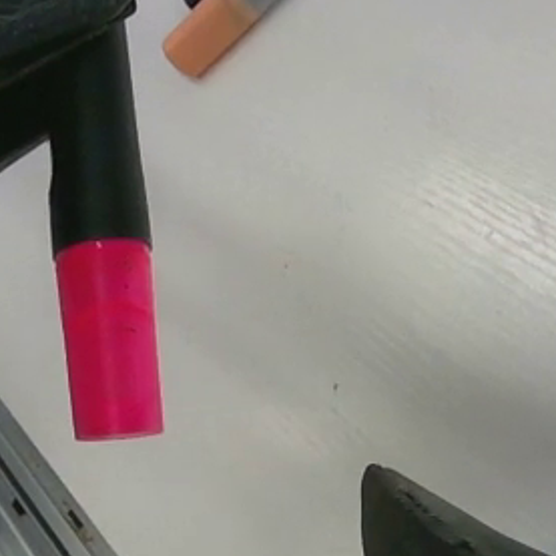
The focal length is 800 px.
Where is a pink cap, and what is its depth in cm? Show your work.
Location: (105, 275)
Endpoints: (102, 242), (118, 438)
Size in pixels = √((118 - 102)² + (438 - 242)²) = 197 px
Real size ≈ 3.0 cm
Distance = focal length × real size / size in pixels = 800 × 3.0 / 197 = 12.2 cm
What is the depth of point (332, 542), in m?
0.307
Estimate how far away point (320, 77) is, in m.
0.337
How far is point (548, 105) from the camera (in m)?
0.273
